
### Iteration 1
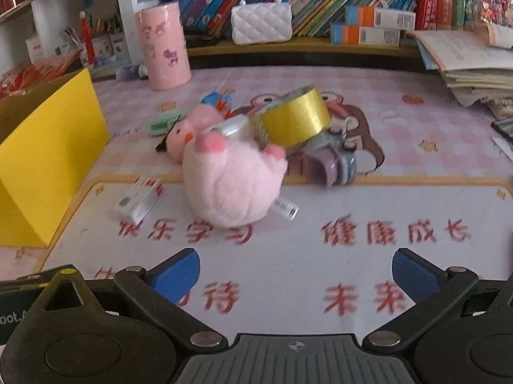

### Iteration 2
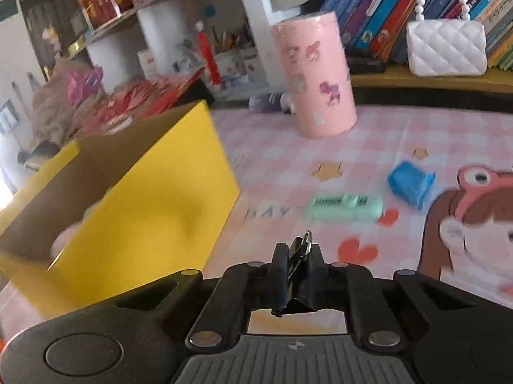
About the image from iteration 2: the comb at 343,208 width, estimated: 2.5 cm
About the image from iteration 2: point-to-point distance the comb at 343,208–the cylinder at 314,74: 18.5 cm
